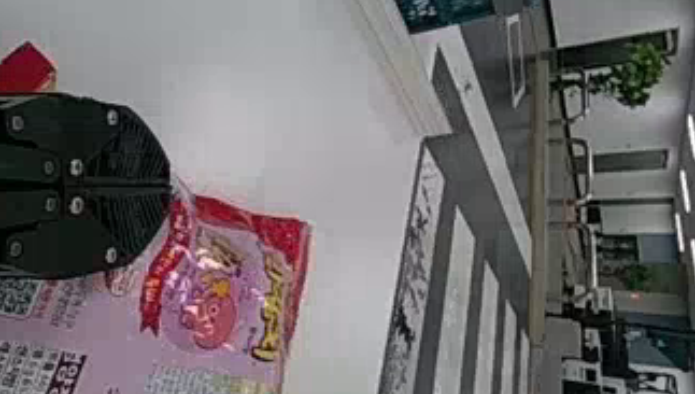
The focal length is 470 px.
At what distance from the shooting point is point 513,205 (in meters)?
5.43

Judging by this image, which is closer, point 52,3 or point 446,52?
point 52,3

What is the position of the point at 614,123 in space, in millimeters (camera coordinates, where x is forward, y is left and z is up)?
(11391, -6278, 1739)

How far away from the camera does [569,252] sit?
9.52 metres

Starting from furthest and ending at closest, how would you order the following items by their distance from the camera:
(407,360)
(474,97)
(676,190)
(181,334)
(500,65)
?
(676,190) > (500,65) > (474,97) > (407,360) > (181,334)

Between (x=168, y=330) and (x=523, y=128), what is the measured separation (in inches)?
266.40

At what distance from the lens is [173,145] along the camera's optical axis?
0.892ft

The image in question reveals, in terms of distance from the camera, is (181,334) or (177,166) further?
(177,166)

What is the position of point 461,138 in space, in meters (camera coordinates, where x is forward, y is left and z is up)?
(3.684, -0.877, 0.453)

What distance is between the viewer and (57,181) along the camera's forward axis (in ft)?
0.48

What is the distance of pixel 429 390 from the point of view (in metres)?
2.81

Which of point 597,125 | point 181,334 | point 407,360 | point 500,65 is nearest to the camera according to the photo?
point 181,334

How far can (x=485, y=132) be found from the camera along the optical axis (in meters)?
4.38

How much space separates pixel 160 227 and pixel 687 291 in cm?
1539.6

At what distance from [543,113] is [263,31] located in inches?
303.42

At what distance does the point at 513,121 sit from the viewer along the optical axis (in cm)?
569.1

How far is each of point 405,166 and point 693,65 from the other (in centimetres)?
1171.2

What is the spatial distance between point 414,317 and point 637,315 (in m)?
12.74

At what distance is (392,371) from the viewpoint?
2.35m

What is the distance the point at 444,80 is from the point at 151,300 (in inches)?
131.26

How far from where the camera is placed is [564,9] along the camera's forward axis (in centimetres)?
935.5

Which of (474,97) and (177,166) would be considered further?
(474,97)

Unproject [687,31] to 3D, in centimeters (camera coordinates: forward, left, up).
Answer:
(927.4, -649.8, 318.9)
